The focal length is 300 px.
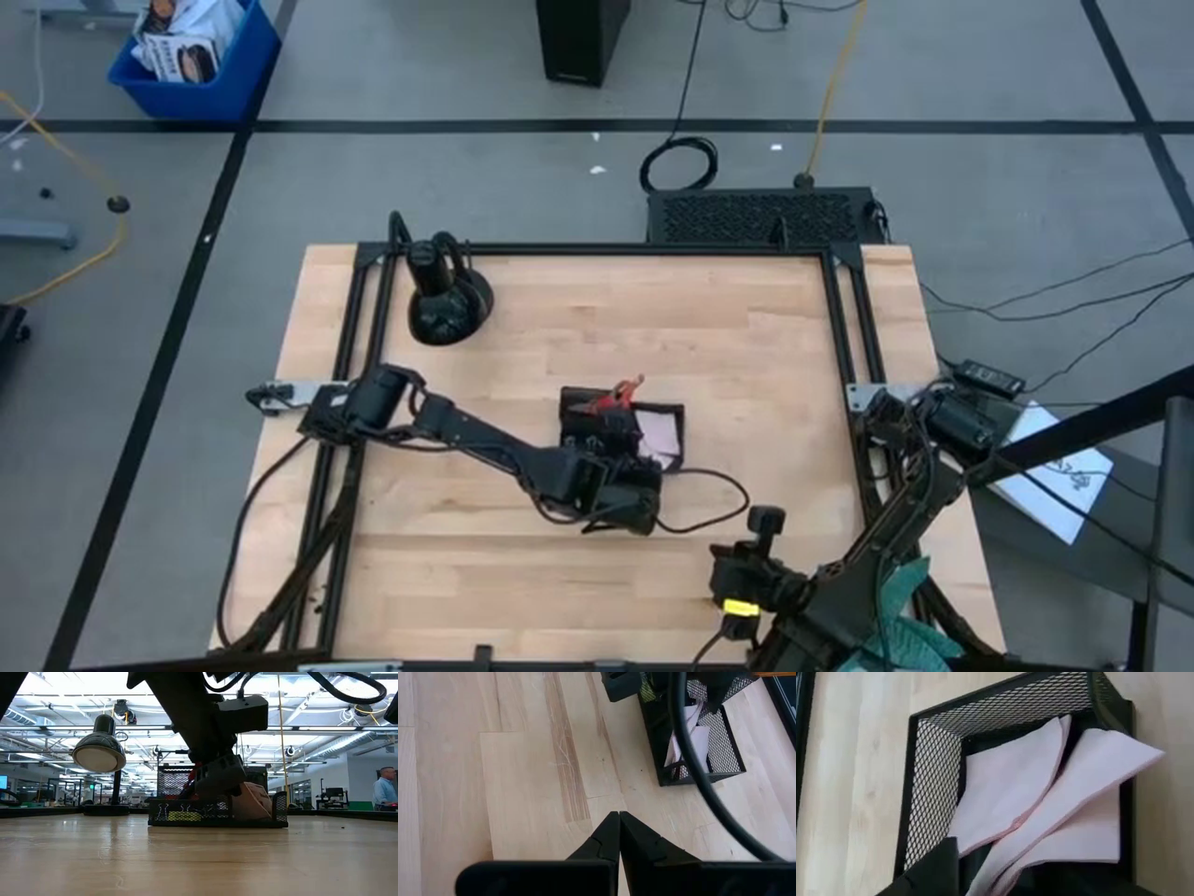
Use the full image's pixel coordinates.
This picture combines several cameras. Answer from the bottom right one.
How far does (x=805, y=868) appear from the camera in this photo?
348 mm

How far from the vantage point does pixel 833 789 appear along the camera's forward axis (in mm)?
331

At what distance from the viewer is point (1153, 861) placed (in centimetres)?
12.9

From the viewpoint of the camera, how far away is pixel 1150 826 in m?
0.132

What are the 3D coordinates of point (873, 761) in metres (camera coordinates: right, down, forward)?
(-0.121, -0.022, 0.284)

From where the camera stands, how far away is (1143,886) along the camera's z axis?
0.425 ft

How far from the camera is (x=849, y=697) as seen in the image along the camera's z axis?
1.120 feet

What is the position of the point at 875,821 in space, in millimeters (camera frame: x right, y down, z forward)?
(-110, 35, 264)

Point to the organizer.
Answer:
(934, 781)

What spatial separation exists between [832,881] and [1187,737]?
0.327 m

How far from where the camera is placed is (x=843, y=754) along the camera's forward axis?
0.329m

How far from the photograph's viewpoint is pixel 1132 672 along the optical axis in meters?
0.147

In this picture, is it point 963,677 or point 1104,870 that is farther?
point 963,677

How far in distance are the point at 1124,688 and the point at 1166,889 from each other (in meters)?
0.091

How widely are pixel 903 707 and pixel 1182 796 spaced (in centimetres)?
22.2

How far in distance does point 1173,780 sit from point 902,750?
0.655 ft

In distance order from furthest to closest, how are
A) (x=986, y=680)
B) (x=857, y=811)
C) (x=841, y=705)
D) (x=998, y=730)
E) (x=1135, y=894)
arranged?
(x=841, y=705) → (x=857, y=811) → (x=986, y=680) → (x=998, y=730) → (x=1135, y=894)
